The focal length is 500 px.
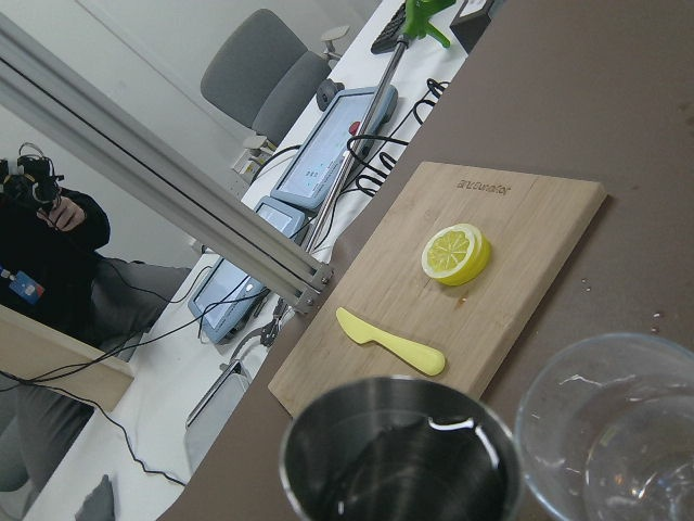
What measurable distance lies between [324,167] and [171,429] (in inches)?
22.46

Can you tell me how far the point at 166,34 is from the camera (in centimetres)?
218.6

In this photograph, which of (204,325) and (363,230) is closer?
(363,230)

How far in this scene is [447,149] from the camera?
0.62m

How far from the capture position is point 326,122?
1111 mm

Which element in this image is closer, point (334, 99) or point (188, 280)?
point (334, 99)

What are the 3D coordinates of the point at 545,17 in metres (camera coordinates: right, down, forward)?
(0.249, -0.308, 0.632)

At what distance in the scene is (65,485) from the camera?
1.10 metres

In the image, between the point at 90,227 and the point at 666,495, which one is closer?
the point at 666,495

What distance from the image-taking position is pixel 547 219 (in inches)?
17.31

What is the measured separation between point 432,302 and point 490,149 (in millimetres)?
203

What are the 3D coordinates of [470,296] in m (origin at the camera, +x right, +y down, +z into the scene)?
(0.109, 0.030, 0.451)

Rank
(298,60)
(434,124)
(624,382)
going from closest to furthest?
(624,382)
(434,124)
(298,60)

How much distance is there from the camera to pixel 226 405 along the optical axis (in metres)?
0.78

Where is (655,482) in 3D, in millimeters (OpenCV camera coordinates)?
(106, 75, 172)

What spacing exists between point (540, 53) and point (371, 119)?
1.221ft

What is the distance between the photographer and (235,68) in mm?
1866

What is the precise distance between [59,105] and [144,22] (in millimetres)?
2003

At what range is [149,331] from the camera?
51.04 inches

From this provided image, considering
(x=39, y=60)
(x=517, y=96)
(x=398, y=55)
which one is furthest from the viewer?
(x=398, y=55)

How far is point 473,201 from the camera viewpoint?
515 mm

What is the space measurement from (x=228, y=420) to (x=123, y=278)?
89.1 centimetres

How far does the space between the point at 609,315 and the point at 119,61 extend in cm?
228.7
